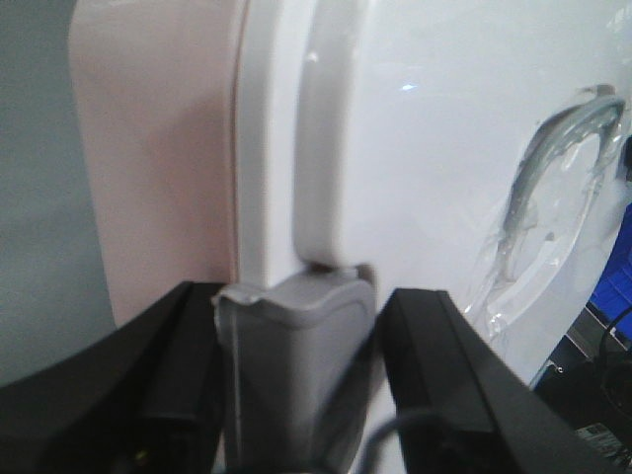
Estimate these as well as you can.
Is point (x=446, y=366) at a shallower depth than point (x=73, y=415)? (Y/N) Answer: N
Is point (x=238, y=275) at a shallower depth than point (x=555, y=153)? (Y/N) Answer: Y
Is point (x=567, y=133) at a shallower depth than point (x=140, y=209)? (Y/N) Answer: N
